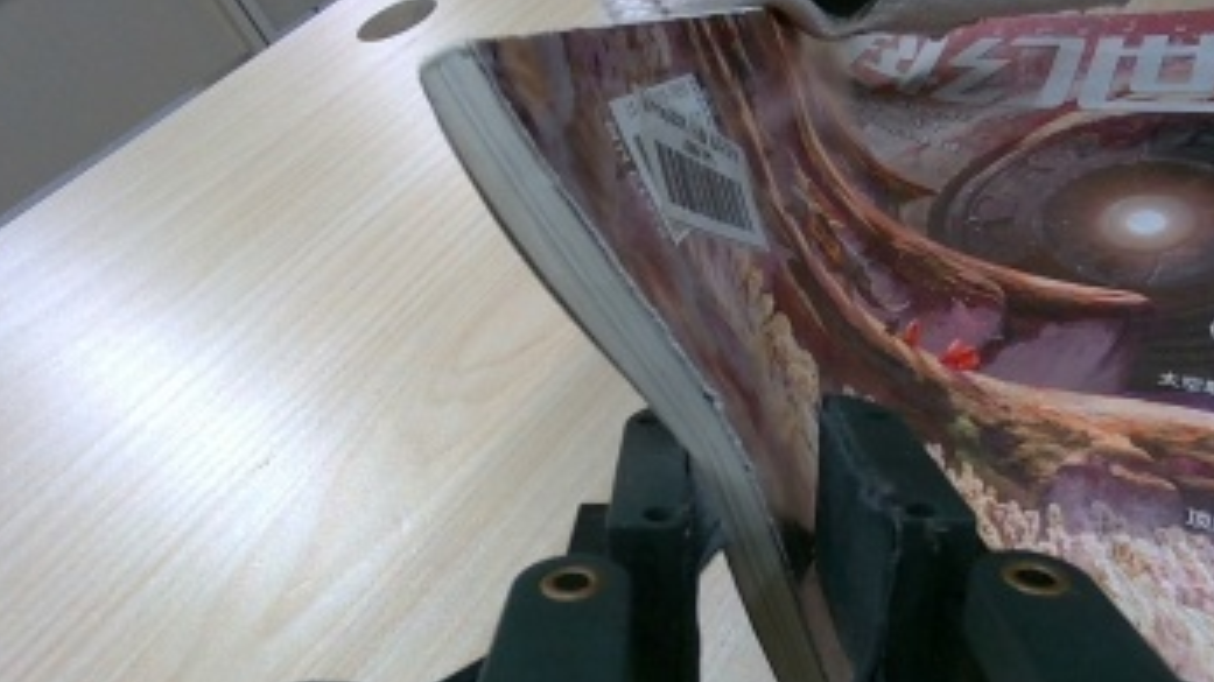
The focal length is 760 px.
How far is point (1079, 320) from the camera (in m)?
0.17
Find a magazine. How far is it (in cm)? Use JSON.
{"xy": [1054, 229], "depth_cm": 19.5}
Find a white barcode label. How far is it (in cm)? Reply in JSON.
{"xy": [687, 159], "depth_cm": 12.4}
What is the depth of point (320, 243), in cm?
30.0
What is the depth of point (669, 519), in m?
0.08
